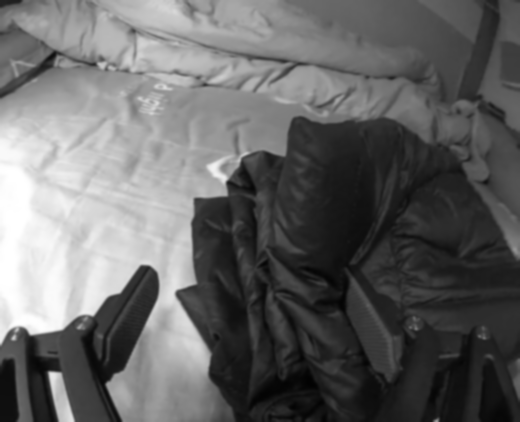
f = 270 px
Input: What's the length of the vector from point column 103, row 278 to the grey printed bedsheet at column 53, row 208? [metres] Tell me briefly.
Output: It comes to 0.090 m.
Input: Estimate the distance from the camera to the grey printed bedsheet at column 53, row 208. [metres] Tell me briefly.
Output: That's 0.183 m.
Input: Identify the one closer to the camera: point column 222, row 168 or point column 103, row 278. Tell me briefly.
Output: Looks like point column 103, row 278.
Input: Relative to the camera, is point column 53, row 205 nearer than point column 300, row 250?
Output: no
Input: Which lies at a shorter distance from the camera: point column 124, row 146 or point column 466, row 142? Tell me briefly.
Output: Point column 124, row 146 is nearer the lens.
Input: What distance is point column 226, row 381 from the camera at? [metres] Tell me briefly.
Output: It's about 0.111 m away.
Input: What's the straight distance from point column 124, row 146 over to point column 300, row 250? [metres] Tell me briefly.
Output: ~0.280 m
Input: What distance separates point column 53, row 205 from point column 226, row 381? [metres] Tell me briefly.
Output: Approximately 0.204 m.
